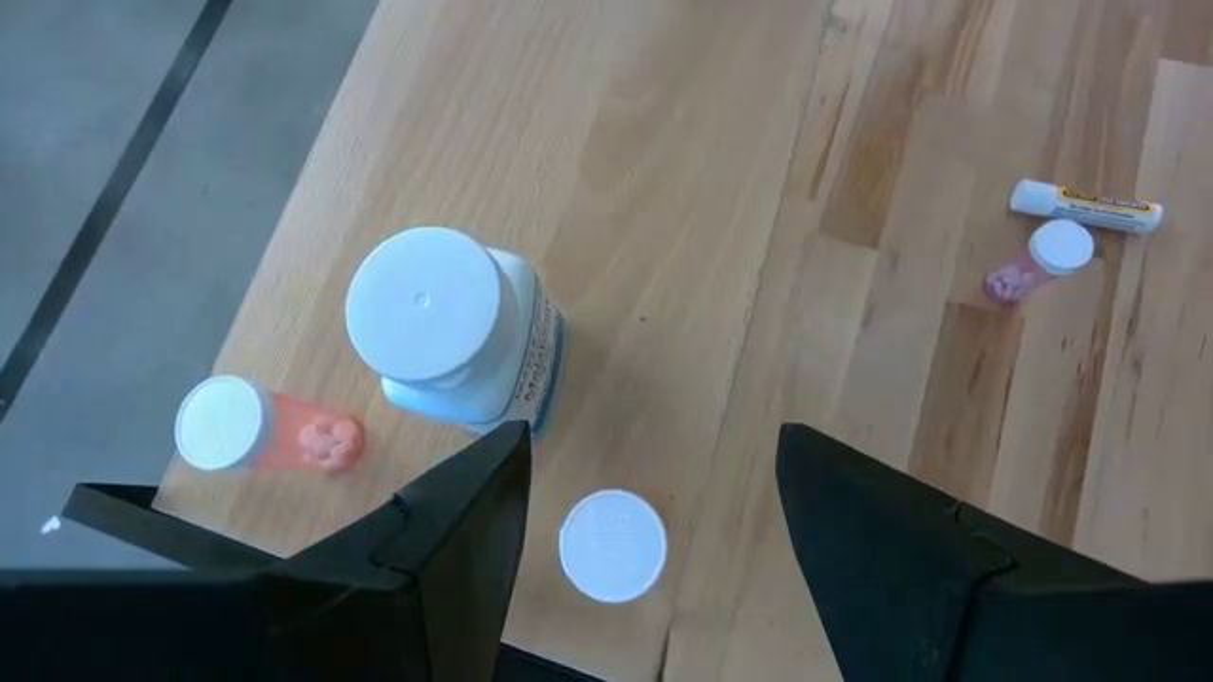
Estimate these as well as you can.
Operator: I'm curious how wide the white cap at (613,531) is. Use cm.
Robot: Roughly 2.6 centimeters
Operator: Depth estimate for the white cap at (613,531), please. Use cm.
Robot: Roughly 14.9 centimeters
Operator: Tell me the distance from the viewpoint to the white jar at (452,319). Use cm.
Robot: Roughly 14.4 centimeters
